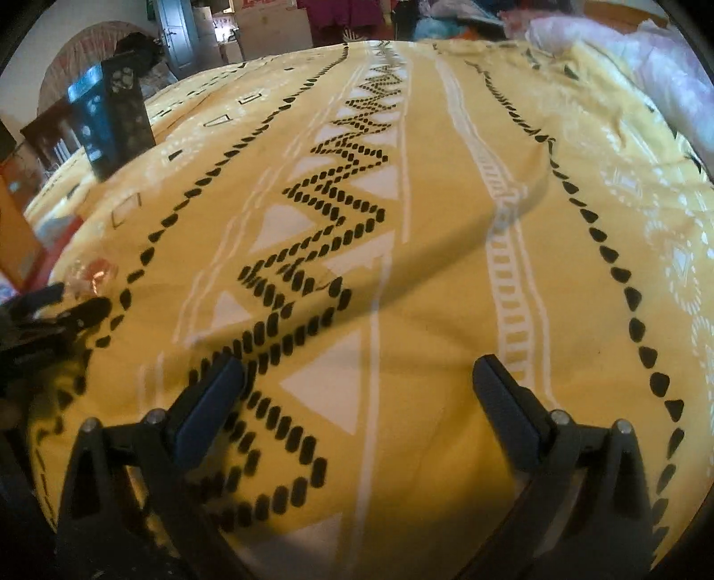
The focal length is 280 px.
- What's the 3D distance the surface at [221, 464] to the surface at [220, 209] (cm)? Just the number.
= 16.2
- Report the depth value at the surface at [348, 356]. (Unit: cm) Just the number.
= 10.5
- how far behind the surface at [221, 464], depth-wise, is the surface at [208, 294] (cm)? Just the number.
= 4.9
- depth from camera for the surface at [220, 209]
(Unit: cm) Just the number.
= 17.6
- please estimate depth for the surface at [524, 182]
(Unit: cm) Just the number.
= 16.2
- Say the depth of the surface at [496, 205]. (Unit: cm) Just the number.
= 14.9
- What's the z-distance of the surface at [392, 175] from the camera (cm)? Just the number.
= 17.7
